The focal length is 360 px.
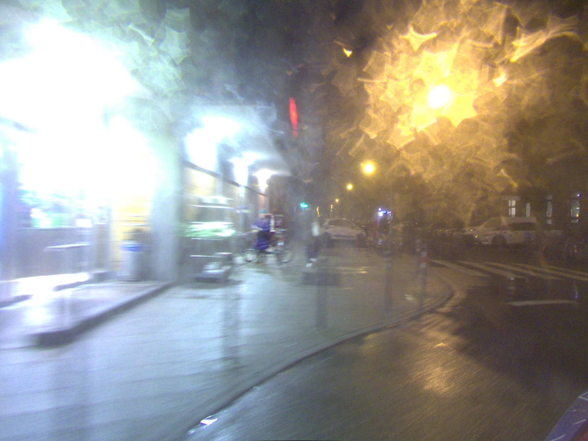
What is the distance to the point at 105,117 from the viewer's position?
21.4 ft

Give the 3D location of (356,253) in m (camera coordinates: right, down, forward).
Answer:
(2.59, 1.30, 15.14)

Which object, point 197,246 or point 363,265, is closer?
point 197,246

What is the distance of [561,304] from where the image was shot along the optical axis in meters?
25.4

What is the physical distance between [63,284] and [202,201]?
10.5 feet

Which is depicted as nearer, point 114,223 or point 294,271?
point 114,223

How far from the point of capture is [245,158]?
13.0 m

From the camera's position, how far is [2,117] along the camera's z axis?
4.42 m

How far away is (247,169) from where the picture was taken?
13772 mm

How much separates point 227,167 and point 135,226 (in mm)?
4409

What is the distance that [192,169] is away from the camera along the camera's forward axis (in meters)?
7.93

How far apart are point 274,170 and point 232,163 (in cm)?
605

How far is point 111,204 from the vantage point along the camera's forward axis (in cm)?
674

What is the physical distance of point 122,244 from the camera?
6.82 meters

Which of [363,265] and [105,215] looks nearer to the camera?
[105,215]

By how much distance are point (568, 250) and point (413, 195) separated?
50471mm

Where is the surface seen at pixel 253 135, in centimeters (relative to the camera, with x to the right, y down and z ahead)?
(-114, -227, 1008)

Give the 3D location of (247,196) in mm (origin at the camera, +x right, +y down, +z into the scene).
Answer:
(-1786, -879, 13943)

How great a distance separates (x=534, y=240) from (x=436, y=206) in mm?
37312

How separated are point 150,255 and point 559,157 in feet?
96.6

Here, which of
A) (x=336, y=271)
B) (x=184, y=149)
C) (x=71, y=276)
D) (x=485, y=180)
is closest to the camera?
(x=71, y=276)

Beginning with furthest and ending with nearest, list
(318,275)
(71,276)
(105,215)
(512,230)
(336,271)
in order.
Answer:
(512,230) → (336,271) → (318,275) → (105,215) → (71,276)

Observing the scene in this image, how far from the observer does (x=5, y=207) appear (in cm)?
448
